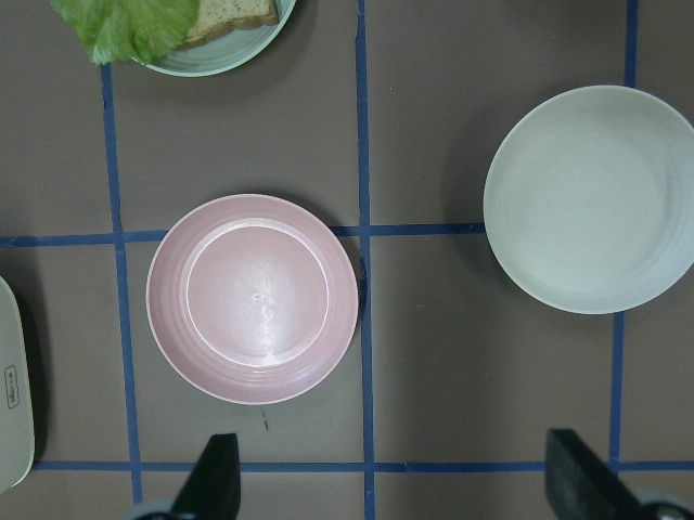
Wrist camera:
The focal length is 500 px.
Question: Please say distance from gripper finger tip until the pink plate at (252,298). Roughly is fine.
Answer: roughly 0.35 m

